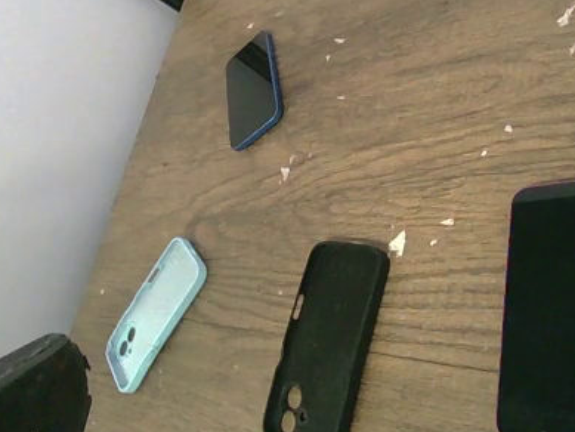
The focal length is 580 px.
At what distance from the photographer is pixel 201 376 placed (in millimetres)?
532

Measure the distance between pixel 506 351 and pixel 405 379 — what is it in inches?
3.06

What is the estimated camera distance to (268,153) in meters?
0.57

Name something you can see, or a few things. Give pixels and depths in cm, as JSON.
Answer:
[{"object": "light blue case", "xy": [154, 312], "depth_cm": 61.9}]

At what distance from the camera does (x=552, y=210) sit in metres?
0.32

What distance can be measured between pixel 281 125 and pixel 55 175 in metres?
0.40

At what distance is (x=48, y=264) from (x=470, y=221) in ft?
2.04

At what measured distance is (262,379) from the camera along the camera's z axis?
47.3 centimetres

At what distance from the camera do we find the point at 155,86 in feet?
2.76

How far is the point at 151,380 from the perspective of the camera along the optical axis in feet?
1.93

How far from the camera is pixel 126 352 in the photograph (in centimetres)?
63.4

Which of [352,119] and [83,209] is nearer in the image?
[352,119]

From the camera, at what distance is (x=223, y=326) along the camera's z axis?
533 mm

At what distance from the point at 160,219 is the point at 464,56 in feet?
1.34

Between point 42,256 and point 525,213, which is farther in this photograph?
point 42,256

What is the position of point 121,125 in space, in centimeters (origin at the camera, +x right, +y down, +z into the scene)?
(-24.7, -13.8, 88.5)

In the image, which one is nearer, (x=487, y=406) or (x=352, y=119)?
(x=487, y=406)

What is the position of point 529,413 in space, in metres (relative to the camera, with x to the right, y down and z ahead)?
(0.126, 0.103, 0.298)
